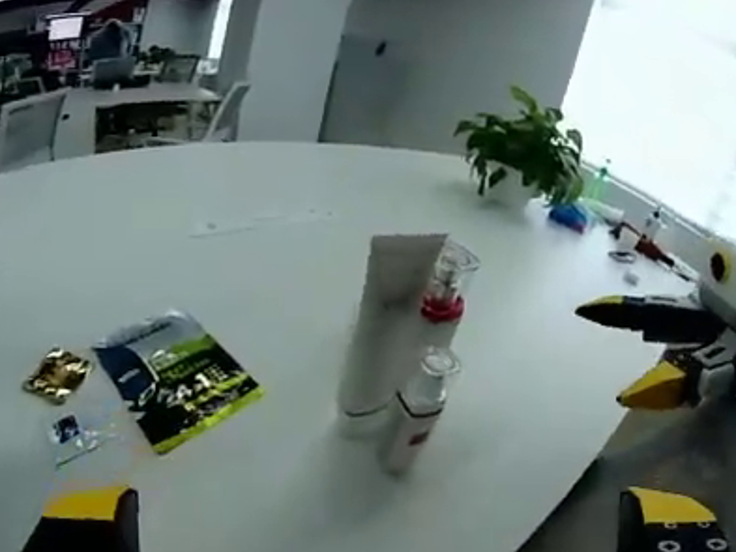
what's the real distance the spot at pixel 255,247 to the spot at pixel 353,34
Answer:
12.7 ft or so.
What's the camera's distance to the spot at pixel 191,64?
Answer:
The spot at pixel 191,64 sits about 10.3 ft away.
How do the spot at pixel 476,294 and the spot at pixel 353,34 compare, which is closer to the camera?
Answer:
The spot at pixel 476,294 is nearer.
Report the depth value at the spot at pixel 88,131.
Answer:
Somewhere near 5.8 ft.
